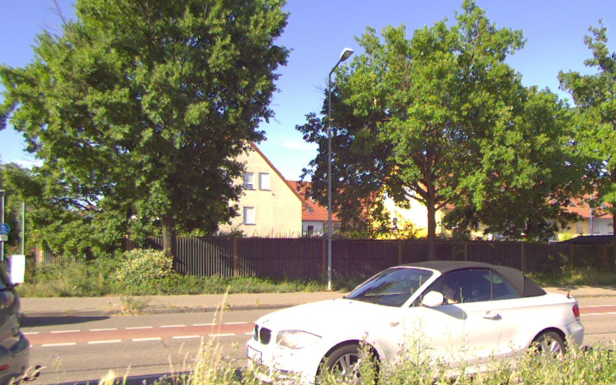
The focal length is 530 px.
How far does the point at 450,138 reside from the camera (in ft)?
73.8

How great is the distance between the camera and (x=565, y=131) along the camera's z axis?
23565mm

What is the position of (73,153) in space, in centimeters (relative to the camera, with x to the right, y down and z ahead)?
(-872, -136, 2054)

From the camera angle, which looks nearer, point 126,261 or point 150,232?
point 126,261

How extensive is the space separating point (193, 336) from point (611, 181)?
22.6 metres

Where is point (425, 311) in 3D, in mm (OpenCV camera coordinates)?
(1246, 1205, 5428)

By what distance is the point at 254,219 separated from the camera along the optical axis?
43047 millimetres

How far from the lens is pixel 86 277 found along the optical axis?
61.1ft

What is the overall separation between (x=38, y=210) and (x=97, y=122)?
701 cm

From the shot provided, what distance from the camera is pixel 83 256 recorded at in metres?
20.5

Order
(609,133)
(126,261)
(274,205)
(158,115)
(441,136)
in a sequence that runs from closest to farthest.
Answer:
(158,115), (126,261), (441,136), (609,133), (274,205)

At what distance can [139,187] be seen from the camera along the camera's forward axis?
61.6 ft

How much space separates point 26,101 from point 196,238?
749cm

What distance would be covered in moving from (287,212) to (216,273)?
2536 centimetres

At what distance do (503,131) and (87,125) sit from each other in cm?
1481

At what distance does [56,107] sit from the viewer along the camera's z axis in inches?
596

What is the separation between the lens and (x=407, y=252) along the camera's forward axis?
981 inches

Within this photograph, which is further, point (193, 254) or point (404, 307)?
point (193, 254)

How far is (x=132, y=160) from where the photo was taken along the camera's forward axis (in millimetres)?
17443

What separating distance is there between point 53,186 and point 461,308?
20.4 meters

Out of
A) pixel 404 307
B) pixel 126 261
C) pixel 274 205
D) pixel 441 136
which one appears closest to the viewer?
pixel 404 307

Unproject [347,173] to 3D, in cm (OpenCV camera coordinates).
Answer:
(175, -79, 2339)

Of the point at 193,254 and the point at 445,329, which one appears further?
the point at 193,254
